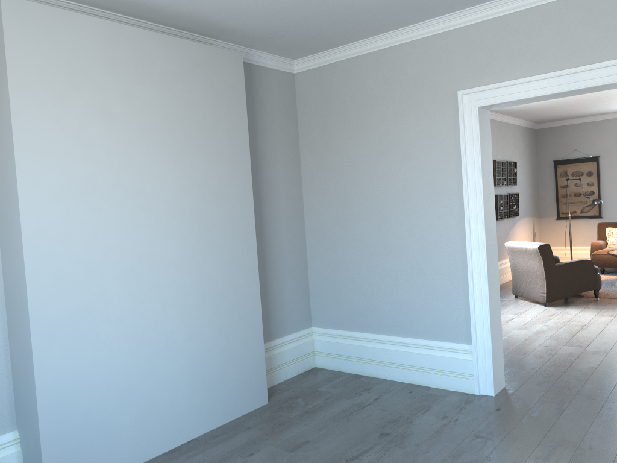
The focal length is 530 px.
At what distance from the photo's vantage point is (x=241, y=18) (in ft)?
11.8

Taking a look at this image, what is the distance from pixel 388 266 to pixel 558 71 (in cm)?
186

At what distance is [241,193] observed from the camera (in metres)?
3.87

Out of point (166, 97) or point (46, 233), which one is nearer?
point (46, 233)

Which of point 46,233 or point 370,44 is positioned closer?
point 46,233

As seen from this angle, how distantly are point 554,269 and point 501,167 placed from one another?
8.21ft

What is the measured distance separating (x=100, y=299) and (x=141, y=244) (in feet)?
1.33

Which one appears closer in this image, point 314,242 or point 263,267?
point 263,267

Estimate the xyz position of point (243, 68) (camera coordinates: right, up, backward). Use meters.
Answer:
(-0.48, 1.17, -3.91)

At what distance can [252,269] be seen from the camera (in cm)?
393

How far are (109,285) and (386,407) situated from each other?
206cm

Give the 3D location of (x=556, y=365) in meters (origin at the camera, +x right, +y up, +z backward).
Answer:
(2.05, -1.14, -4.42)

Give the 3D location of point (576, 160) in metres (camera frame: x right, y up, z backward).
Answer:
(4.98, 1.25, -9.93)

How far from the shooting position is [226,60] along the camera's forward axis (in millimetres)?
3788

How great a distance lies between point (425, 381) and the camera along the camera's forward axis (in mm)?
4147

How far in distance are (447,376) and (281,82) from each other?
2.78 metres

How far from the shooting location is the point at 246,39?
158 inches

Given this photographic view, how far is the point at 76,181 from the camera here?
9.55ft

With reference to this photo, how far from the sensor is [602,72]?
326 cm

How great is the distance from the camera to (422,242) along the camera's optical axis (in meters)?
4.13

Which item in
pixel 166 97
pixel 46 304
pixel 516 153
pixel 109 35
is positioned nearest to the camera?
pixel 46 304

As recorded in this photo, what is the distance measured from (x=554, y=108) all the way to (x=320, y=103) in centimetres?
543

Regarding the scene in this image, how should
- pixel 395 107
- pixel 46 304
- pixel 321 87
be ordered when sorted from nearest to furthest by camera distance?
pixel 46 304 < pixel 395 107 < pixel 321 87
